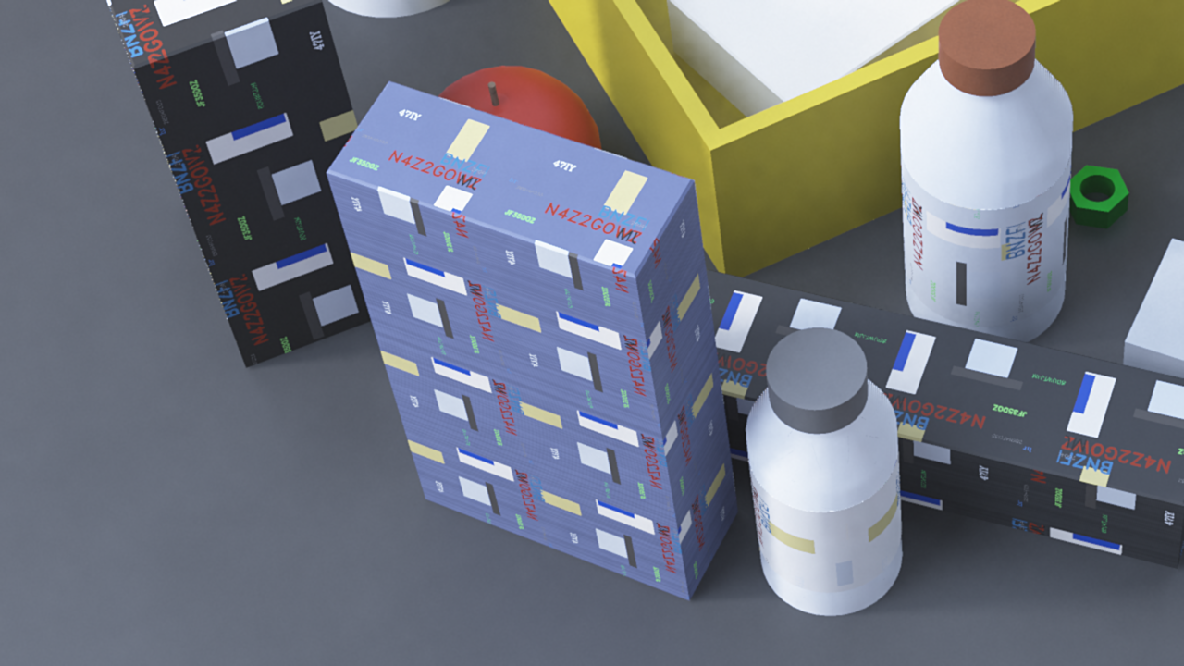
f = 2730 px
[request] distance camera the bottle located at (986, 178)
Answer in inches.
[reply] 34.1
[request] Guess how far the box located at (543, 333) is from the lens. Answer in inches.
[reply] 31.5
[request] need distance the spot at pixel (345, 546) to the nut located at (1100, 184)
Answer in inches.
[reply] 11.6
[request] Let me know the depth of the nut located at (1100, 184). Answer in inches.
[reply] 38.2
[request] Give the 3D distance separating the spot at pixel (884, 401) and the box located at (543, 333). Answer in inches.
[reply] 4.4
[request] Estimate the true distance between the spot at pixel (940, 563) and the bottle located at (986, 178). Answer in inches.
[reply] 5.1
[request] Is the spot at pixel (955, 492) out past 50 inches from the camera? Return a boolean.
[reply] false
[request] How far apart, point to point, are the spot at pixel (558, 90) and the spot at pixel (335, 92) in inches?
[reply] 4.2
